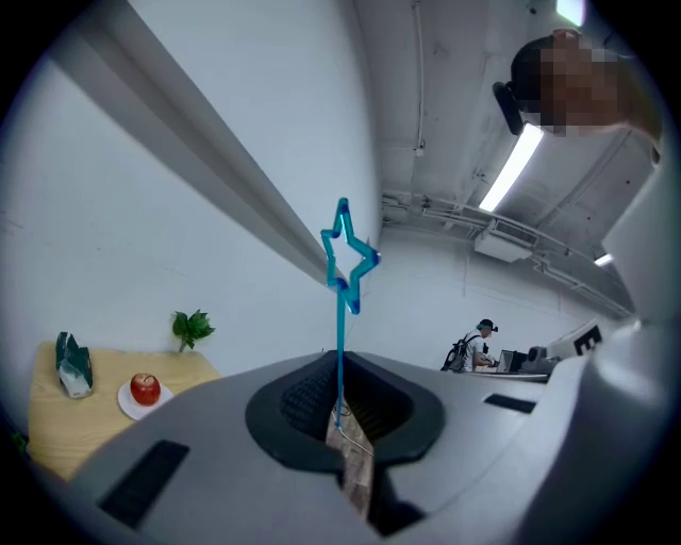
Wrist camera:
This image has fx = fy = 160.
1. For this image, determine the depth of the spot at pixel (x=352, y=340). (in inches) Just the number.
111.6
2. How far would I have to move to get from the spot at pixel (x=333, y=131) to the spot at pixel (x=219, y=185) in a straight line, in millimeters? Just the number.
732
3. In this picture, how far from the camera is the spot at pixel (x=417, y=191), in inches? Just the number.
96.7
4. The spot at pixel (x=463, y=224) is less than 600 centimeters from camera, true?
Yes.
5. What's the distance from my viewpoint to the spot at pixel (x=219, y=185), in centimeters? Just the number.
49.3
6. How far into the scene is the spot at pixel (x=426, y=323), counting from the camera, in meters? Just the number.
2.642
